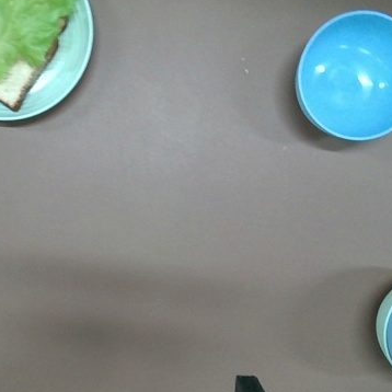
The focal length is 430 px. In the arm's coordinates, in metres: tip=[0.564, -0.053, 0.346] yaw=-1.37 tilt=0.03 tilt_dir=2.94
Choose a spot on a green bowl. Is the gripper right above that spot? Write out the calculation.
Green bowl: pixel (383, 328)
Spot straight below the gripper: (133, 243)
Gap right in the picture ≈ 0.285 m
Gap up in the picture ≈ -0.098 m
Picture right, in the arm's axes = (cos(yaw), sin(yaw)) = (cos(-1.37), sin(-1.37)) = (0.199, -0.980)
Picture up, in the arm's axes = (-sin(yaw), cos(yaw)) = (0.980, 0.199)
Move = gap right · picture right + gap up · picture up = 0.285 · (0.199, -0.980) + (-0.098) · (0.980, 0.199) = (-0.039, -0.299) m
Goal = tip + move = (0.564, -0.053) + (-0.039, -0.299) = (0.525, -0.352) m
Distance to move = √((-0.039)² + (-0.299)²) = 0.302 m
Lined up (within 0.02 m)? 0.302 ≥ 0.02, so no
